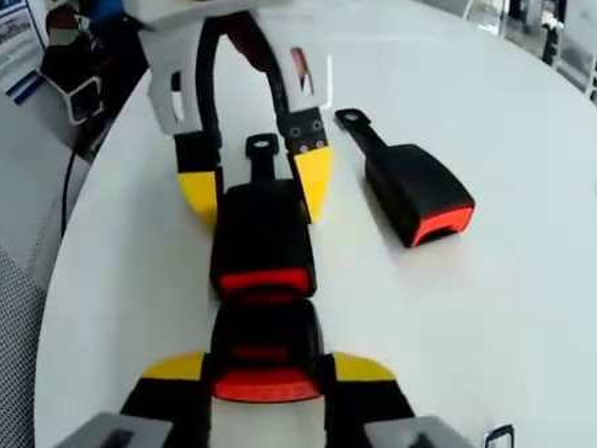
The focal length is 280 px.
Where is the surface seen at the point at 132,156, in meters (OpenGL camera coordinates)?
(-0.164, 0.069, -0.241)

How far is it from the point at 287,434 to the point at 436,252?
0.13m

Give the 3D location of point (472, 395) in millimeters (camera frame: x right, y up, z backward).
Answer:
(95, -87, -106)

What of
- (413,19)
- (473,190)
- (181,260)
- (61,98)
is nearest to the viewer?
(181,260)

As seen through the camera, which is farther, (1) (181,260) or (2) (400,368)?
(1) (181,260)

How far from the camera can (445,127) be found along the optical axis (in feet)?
0.81

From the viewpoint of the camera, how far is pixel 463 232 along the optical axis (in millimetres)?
168

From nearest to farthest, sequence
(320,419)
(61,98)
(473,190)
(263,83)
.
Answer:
(320,419) < (473,190) < (263,83) < (61,98)

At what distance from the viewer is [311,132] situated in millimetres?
148

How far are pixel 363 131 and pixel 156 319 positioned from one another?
21.2 centimetres

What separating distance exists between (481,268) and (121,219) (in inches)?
10.27

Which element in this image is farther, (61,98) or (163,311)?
(61,98)

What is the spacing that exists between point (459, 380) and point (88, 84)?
1.83 m

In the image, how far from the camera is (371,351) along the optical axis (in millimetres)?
128

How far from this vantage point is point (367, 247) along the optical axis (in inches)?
6.53

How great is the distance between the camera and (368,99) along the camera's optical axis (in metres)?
0.28

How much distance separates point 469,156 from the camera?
21.8 cm

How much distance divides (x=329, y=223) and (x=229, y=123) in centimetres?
15.5

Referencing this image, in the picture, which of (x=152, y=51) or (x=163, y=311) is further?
(x=163, y=311)

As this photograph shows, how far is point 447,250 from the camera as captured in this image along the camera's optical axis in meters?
0.16

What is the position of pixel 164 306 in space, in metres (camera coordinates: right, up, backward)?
(-0.077, -0.048, -0.145)

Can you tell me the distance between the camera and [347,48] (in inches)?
15.75

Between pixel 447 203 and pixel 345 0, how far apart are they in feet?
3.69
